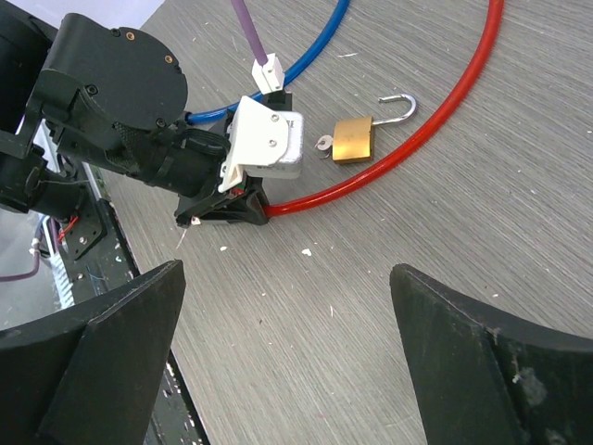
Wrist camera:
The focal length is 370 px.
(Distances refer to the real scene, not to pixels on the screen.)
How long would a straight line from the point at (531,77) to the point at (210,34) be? 451 mm
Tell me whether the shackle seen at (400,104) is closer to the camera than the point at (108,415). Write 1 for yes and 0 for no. 0
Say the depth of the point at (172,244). 459 mm
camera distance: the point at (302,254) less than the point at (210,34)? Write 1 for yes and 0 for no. 1
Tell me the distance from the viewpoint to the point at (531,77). 324 mm
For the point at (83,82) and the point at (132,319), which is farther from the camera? the point at (83,82)
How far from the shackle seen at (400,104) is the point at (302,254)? 185 mm
